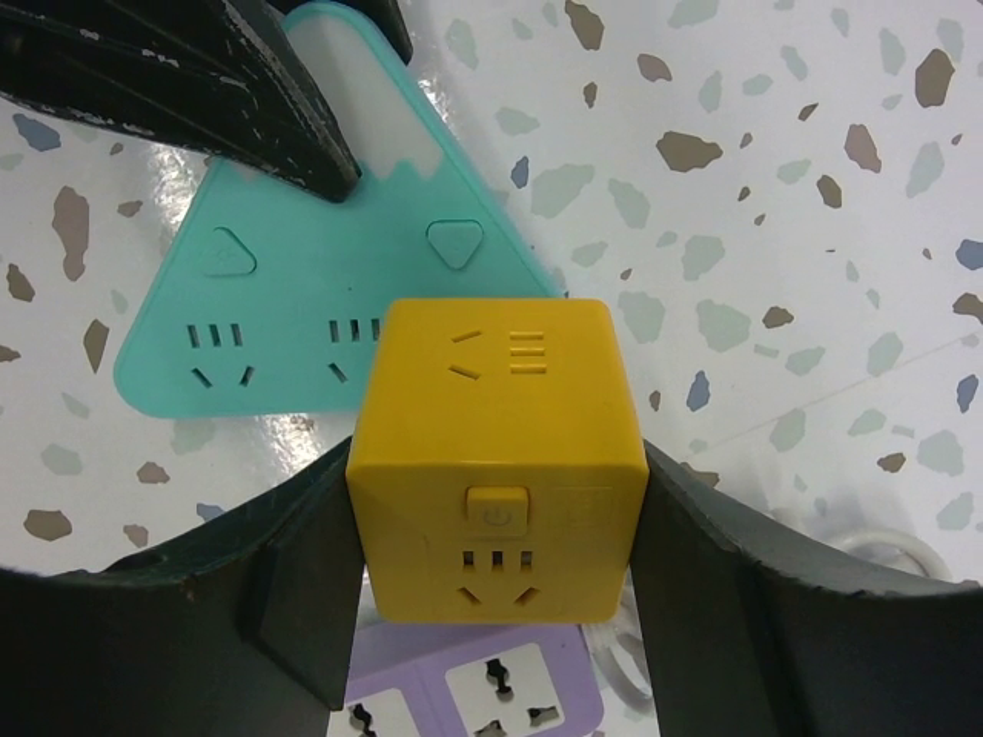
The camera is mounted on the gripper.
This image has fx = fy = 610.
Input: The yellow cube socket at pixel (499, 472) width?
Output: 55 millimetres
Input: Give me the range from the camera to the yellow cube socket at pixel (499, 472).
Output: 113 millimetres
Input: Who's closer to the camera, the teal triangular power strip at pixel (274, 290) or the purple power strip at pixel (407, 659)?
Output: the teal triangular power strip
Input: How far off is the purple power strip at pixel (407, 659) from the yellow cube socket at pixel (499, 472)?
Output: 123 millimetres
